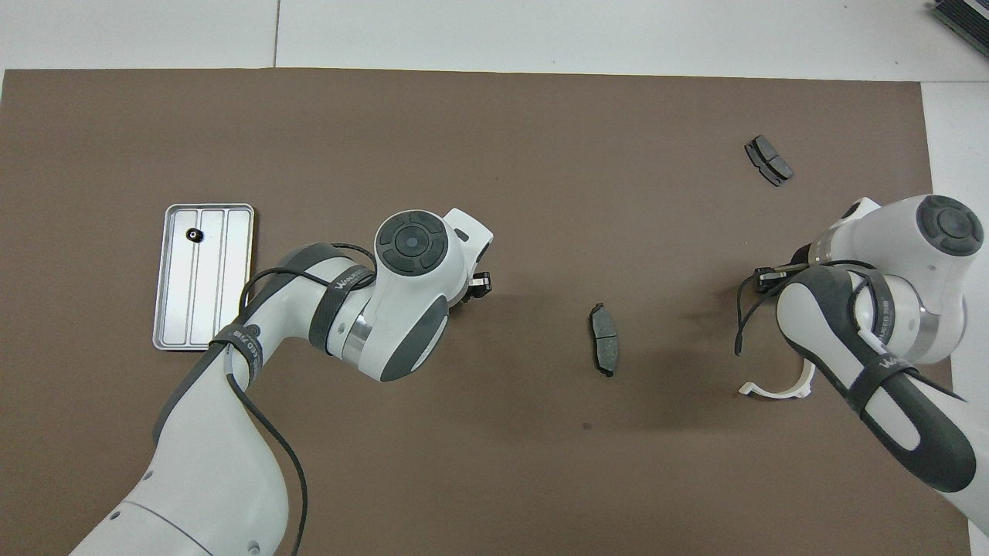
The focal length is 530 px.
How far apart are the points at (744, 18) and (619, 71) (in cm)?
25.7
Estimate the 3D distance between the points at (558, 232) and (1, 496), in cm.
96.5
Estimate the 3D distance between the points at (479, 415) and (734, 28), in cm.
81.8
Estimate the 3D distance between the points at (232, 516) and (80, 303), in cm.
71.1
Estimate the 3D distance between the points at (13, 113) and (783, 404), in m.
1.401
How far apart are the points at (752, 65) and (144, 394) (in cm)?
116.6
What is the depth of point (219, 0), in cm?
95.0
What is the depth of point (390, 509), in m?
0.826
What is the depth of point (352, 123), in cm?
91.6
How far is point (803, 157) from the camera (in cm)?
91.8
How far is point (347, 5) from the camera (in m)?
0.950
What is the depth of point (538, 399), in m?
0.854
